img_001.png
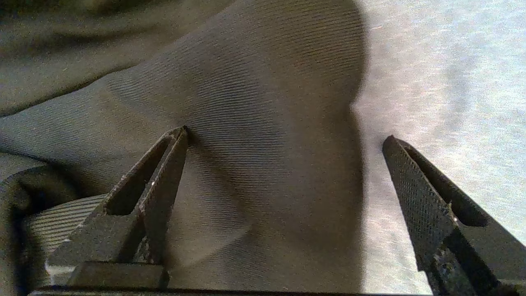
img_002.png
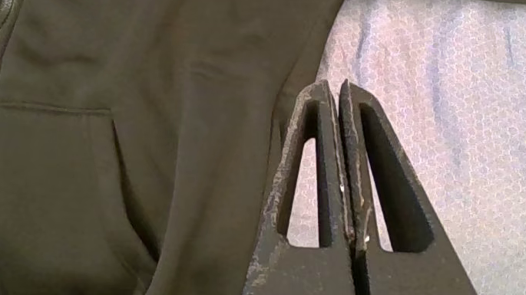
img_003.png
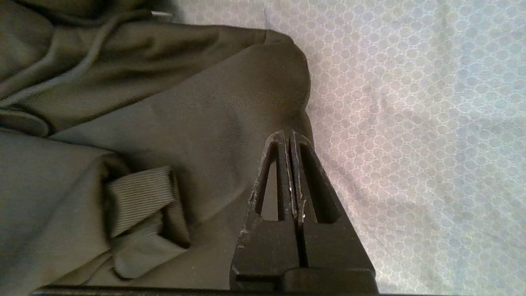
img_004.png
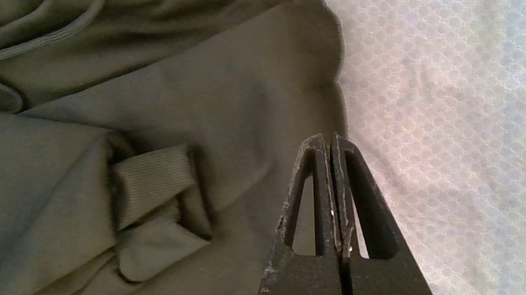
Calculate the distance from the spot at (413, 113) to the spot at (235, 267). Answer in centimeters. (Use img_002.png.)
17.5
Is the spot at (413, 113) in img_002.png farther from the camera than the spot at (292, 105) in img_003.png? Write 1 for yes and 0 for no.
1
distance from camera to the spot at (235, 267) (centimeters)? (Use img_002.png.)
32.0
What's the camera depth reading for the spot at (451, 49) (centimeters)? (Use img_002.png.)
39.9
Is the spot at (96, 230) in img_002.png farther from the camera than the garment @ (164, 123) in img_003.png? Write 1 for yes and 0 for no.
1
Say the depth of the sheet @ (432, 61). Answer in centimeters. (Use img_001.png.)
11.7
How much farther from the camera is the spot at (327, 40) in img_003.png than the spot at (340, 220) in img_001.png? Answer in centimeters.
6.9
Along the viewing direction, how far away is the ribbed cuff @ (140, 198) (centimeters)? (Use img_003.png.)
17.5
